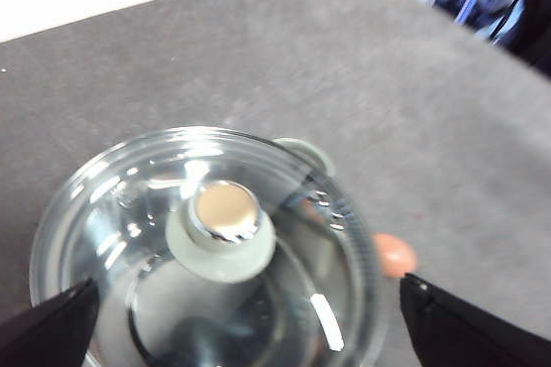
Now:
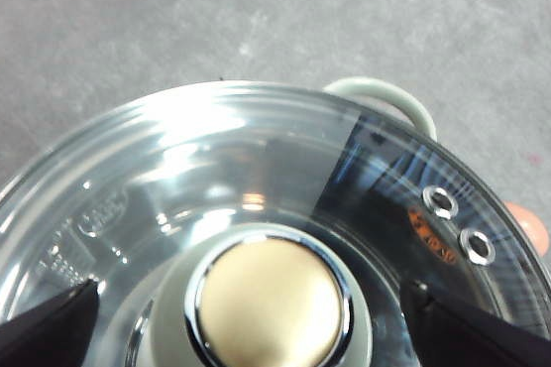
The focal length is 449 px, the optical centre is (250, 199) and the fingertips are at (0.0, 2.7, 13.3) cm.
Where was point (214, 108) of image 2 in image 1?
[203, 141]
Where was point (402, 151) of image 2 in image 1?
[303, 173]
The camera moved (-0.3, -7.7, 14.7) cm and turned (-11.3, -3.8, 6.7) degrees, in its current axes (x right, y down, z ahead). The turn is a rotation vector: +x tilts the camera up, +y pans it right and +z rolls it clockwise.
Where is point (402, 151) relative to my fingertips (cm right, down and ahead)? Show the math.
Match in image 1: (303, 173)
Lens distortion: small
Without the rotation = (303, 173) rotated by (11.3, 3.8, -6.7) degrees = (327, 73)
Shift in y = 73 - 151 = -78 px
Pixels from centre = 73 - 199 = -126 px
Depth = (focal length * move down - pixels from centre * move ahead) / shift = (449 * (-7.7) - (-126) * 14.7) / (-78) = (-3457.3 - (-1852.2)) / (-78) = -1605.1 / (-78) = 20.6 cm
Right of the camera = (x - centre x) * depth / focal length = (402 - 250) * 20.6 / 449 = 7.0 cm
Down from the camera = (y - centre y) * depth / focal length = (151 - 199) * 20.6 / 449 = -2.2 cm
From the fingertips = (right, down, depth) - fingertips = (7.0, -2.2, 20.6) - (0.0, 2.7, 13.3) = (7.0, -4.9, 7.3) cm
If I closed now, would that point be between the fingertips? no
